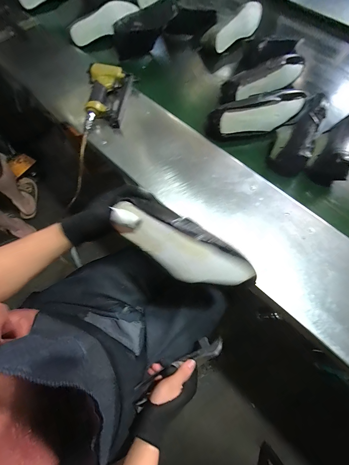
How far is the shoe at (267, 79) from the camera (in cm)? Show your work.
Edges: (220, 92), (304, 65)
Real size parallel to the image plane ≈ 27.2 cm
Apparent size = √((304 - 220)² + (92 - 65)²) = 88 px
Focal length ≈ 220 px
Distance from the camera = focal length × real size / apparent size = 220 × 27.2 / 88 = 68.0 cm
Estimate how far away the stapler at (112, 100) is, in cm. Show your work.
Edges: (113, 65), (97, 118)
Real size parallel to the image plane ≈ 15.9 cm
Apparent size = √((113 - 97)² + (118 - 65)²) = 55 px
Distance from the camera = focal length × real size / apparent size = 220 × 15.9 / 55 = 63.6 cm
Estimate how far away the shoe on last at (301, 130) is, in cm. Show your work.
Edges: (318, 93), (287, 177)
Real size parallel to the image plane ≈ 23.4 cm
Apparent size = √((318 - 287)² + (177 - 93)²) = 90 px
Distance from the camera = focal length × real size / apparent size = 220 × 23.4 / 90 = 57.2 cm
